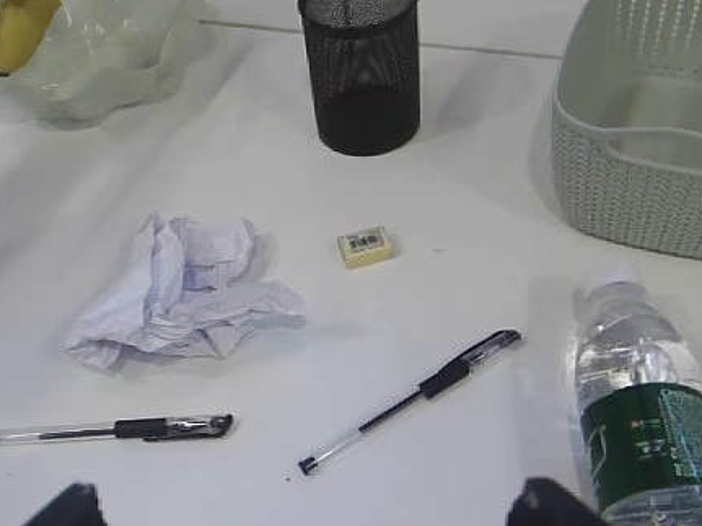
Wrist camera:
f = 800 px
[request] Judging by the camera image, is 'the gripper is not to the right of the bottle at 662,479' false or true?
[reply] true
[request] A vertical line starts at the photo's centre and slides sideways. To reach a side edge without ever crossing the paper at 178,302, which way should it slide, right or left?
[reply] right
